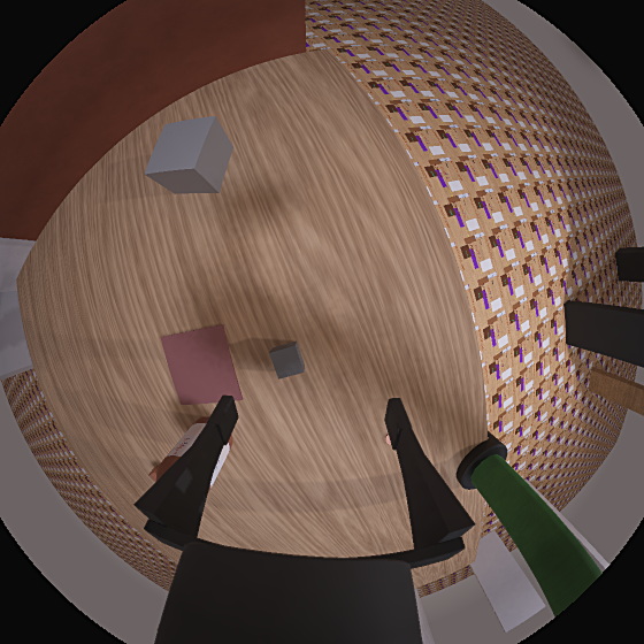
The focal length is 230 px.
**Question:** How far back from the lens is the block near (288, 360)?
**Answer:** 20.6cm.

**Question:** How far off is the block near (288, 360) from the spot at (520, 189)?
**Answer:** 146.5cm.

**Question:** Camera-to-tile near (201, 366) range?
**Answer:** 22.2cm.

**Question:** Distance to the spot at (506, 373) exceeds distance to the spot at (327, 143) by how much?
**Answer:** 73.0cm.

**Question:** camera to the spot at (499, 242) distance pls
**Answer:** 83.7cm.

**Question:** Tell me the distance between the camera and the spot at (429, 283).
**Answer:** 22.0cm.

